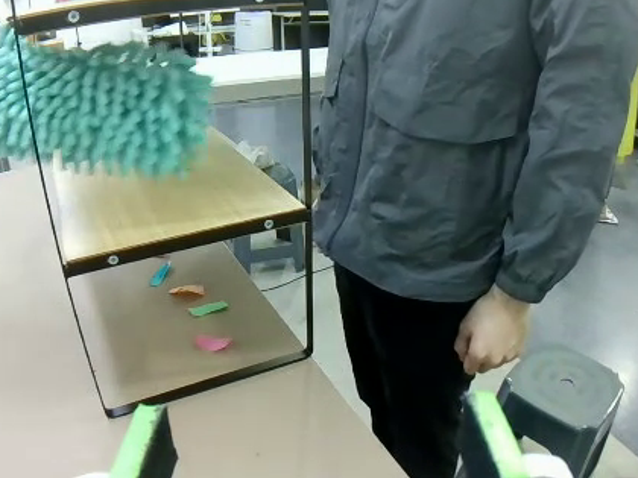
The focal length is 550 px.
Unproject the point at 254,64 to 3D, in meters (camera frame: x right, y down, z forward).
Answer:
(-0.260, -0.718, 2.155)

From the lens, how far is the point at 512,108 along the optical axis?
531mm

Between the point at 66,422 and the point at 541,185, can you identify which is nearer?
the point at 66,422

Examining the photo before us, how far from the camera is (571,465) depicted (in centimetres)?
101.0

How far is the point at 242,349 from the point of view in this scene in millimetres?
544

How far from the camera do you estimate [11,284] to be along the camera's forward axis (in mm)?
640

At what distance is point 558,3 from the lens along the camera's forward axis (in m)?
0.443

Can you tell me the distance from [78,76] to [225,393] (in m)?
0.305

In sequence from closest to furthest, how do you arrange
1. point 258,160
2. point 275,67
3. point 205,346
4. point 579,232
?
1. point 579,232
2. point 205,346
3. point 275,67
4. point 258,160

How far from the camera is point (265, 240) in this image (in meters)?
2.560

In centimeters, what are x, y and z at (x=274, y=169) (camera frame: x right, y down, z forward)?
(-18.9, -29.7, 230.1)

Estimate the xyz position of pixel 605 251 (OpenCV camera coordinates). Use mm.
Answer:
(1372, 50, 2376)

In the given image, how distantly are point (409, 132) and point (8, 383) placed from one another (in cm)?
49.8

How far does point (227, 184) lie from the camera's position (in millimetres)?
508

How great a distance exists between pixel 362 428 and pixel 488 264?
0.882 ft

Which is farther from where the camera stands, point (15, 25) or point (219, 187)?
point (219, 187)

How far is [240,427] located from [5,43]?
0.379 m

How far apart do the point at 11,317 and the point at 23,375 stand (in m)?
0.118

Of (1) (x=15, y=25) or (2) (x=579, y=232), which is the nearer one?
(1) (x=15, y=25)

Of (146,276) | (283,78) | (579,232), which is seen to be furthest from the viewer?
(283,78)

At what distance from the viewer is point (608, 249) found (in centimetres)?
239.4

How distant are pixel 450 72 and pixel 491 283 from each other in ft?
0.828

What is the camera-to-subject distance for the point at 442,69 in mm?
536
